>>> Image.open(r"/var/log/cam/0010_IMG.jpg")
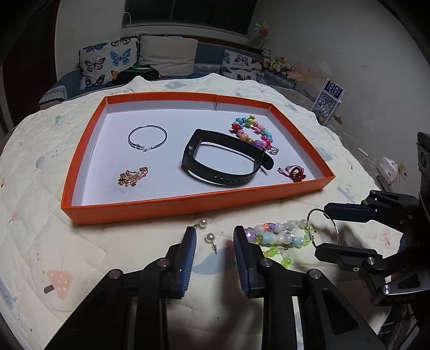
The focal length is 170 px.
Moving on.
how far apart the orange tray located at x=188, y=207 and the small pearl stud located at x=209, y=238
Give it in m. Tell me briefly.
Somewhere around 0.031 m.
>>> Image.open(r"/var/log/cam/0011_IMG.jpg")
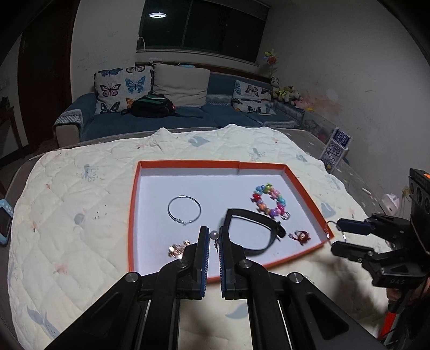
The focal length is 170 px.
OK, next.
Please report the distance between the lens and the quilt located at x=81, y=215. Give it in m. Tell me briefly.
Roughly 0.186 m from the viewpoint.
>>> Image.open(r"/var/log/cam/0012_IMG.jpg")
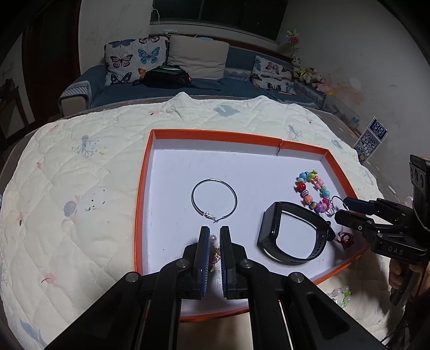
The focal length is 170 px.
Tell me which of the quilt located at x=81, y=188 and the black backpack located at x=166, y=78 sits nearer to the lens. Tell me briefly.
Going with the quilt.
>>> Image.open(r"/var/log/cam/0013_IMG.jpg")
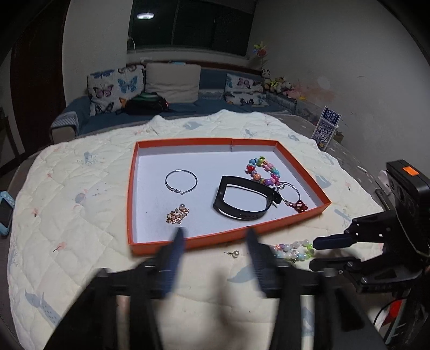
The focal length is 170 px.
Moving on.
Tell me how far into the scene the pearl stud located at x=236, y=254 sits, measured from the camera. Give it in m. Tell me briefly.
Around 0.180 m.
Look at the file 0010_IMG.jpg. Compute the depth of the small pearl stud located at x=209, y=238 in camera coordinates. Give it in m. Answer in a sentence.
It's roughly 0.130 m from the lens.
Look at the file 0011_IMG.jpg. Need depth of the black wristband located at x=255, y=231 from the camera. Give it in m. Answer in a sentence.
That's 0.235 m.
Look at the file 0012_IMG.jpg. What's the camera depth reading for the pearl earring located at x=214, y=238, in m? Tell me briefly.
Roughly 0.149 m.
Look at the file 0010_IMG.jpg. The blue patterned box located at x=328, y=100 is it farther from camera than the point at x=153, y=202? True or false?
true
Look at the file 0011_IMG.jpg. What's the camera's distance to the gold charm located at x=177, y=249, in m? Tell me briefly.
Roughly 0.192 m.
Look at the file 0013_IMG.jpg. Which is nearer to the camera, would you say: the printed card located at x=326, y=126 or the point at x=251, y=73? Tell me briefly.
Should be the printed card located at x=326, y=126.
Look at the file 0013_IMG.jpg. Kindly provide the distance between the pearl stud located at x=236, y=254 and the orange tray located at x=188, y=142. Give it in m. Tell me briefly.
Around 0.209 m.
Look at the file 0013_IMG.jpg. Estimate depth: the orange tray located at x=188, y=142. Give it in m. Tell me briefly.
Roughly 0.292 m.
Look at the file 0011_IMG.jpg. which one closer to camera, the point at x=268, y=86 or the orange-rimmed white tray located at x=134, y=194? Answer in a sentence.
The closer one is the orange-rimmed white tray located at x=134, y=194.
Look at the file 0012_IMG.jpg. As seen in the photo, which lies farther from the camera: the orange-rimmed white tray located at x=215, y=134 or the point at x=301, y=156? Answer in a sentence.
The point at x=301, y=156 is deeper.
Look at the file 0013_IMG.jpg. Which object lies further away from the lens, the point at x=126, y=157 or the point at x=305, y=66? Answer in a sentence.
I think the point at x=305, y=66.
